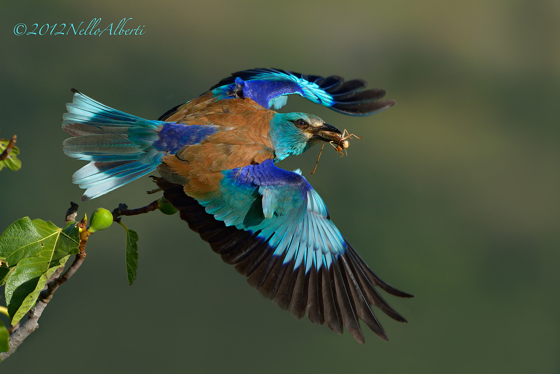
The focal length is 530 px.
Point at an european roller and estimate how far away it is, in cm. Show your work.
Pixel: (247, 184)
Edges: (73, 91), (409, 296)
Size in the image = √((409 − 73)² + (296 − 91)²) = 394 px
Physical size ≈ 41.1 cm
Depth = focal length × physical size ÷ size in the image = 530 × 41.1 ÷ 394 = 55.3 cm
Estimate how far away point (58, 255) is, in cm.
43.1
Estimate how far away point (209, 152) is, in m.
0.558
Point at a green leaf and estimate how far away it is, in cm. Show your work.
Pixel: (131, 253)
Edges: (129, 228), (131, 284)
Size in the image = √((131 − 129)² + (284 − 228)²) = 56 px
Physical size ≈ 5.0 cm
Depth = focal length × physical size ÷ size in the image = 530 × 5.0 ÷ 56 = 47.3 cm
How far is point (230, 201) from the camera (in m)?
0.537
